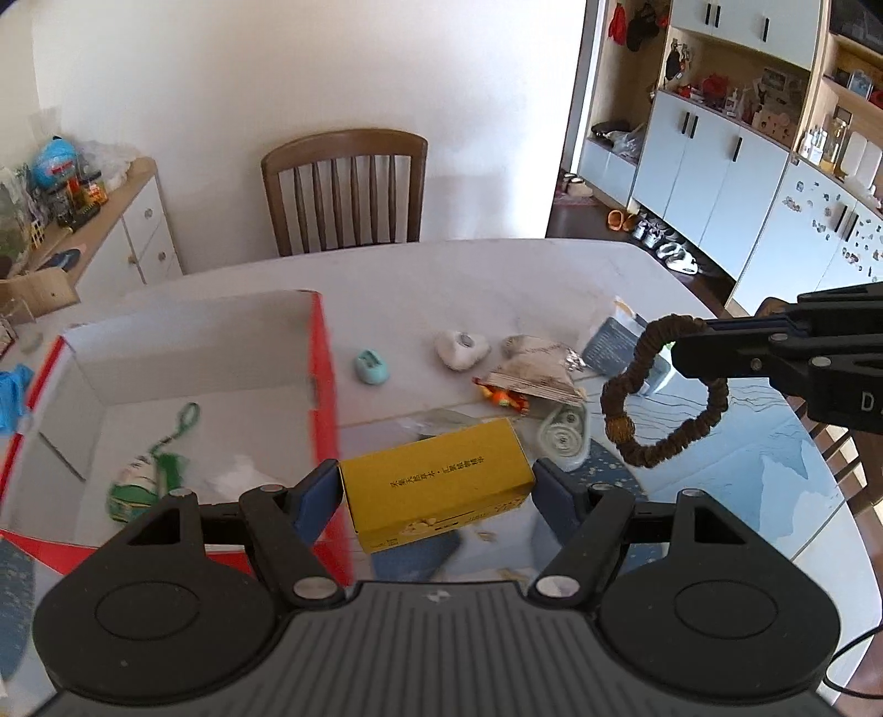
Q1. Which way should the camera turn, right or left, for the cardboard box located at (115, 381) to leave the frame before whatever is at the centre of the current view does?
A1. right

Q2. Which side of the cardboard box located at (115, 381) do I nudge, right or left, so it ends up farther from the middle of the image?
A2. right

